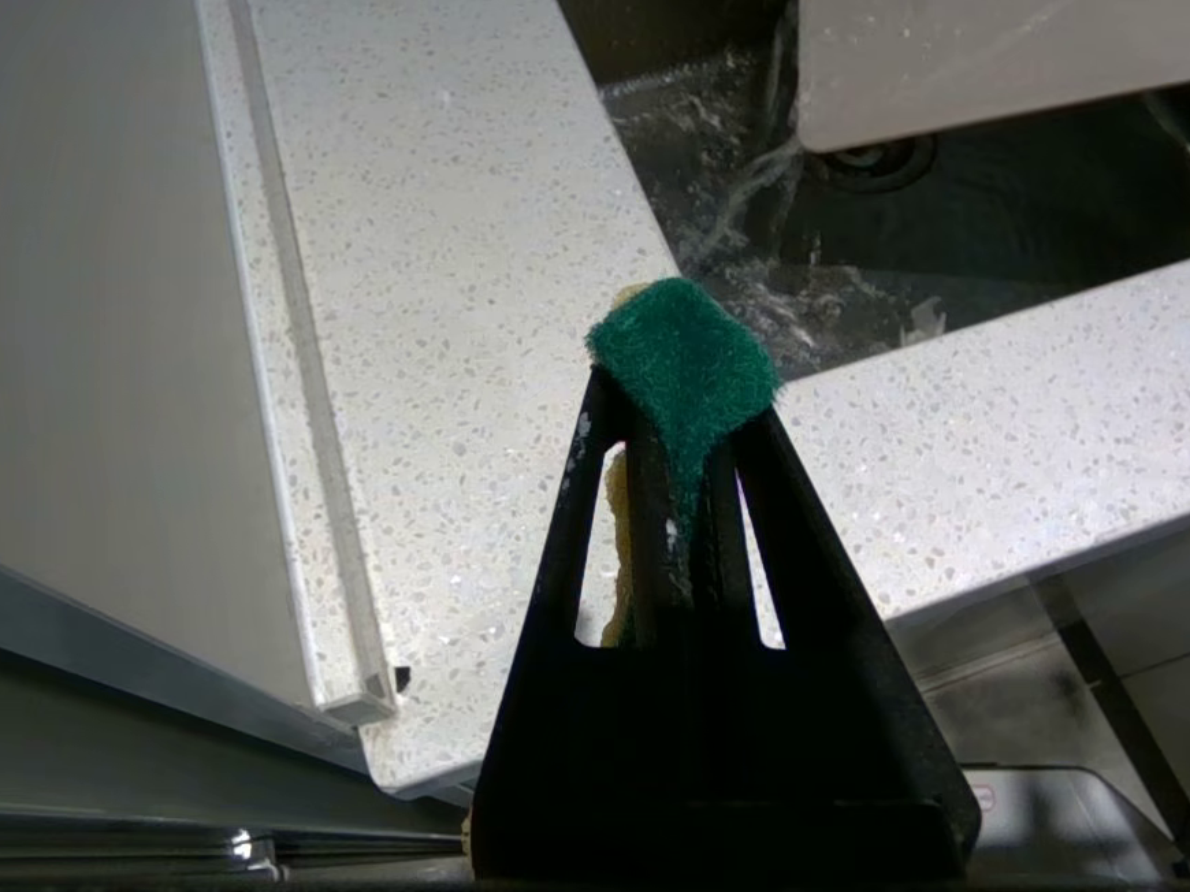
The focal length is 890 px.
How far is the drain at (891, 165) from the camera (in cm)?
71.7
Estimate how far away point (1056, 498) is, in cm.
32.3
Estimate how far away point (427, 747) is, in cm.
29.1
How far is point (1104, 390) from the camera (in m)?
0.344
